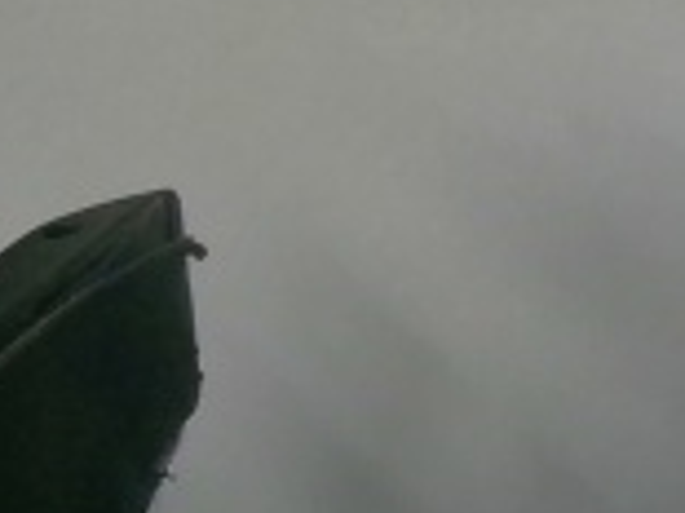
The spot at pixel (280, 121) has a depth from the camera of 17 centimetres.
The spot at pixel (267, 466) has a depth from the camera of 14 centimetres.
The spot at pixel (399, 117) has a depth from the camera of 17 centimetres.
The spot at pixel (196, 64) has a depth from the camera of 19 centimetres.
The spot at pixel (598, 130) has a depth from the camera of 16 centimetres.
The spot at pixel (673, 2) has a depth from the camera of 17 centimetres.
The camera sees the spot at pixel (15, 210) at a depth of 18 centimetres.
